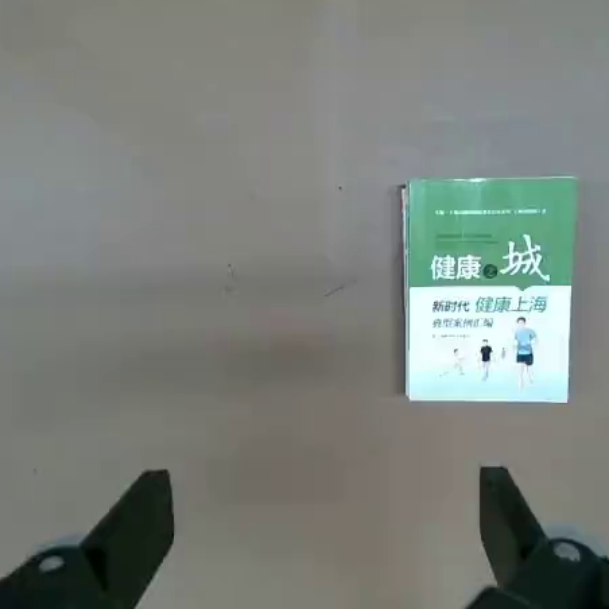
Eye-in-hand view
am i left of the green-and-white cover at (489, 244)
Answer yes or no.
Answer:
Yes.
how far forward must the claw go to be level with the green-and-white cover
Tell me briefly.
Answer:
15.8 in forward.
